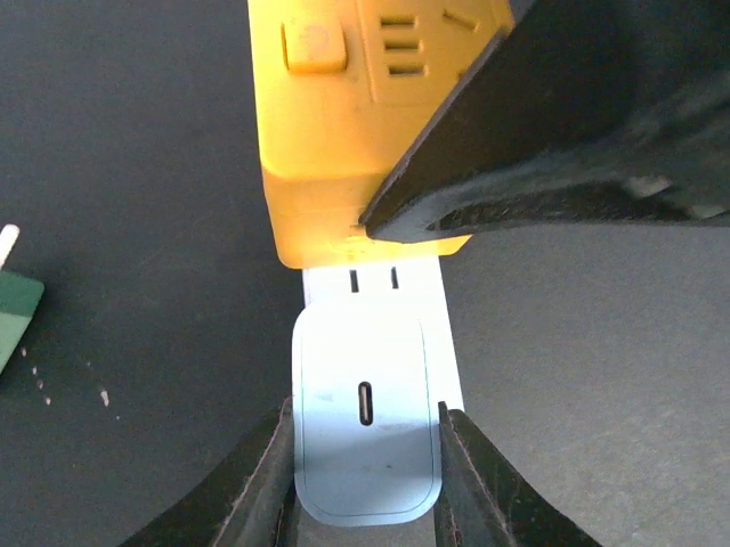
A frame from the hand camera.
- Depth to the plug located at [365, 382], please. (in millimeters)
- The depth is 87 millimeters.
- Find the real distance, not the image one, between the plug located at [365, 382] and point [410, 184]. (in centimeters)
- ~3.8 centimeters
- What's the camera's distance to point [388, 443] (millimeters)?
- 85 millimeters, roughly.
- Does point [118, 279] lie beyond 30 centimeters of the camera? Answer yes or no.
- no
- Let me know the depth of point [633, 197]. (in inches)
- Estimated at 3.2 inches.
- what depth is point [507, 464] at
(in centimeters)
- It's 7.0 centimeters away.
